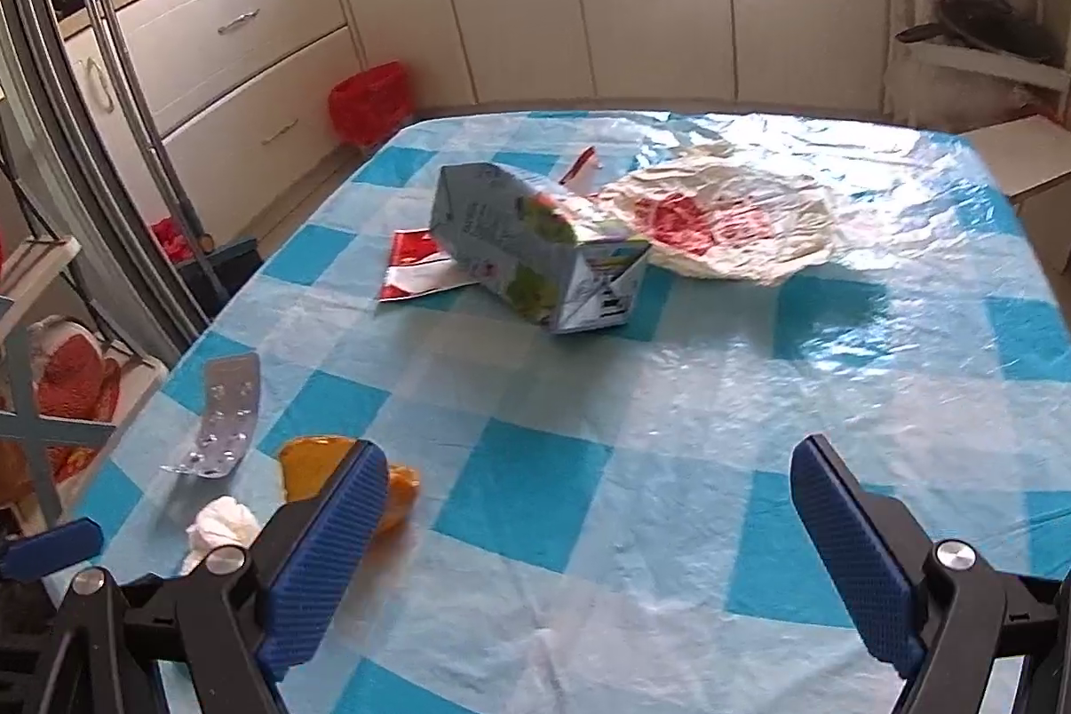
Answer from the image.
To grasp the small carton seen at (537, 244), what opening width is needed? -> 0.064 metres.
Estimate the camera's range to the small carton seen at (537, 244). -> 0.249 metres.
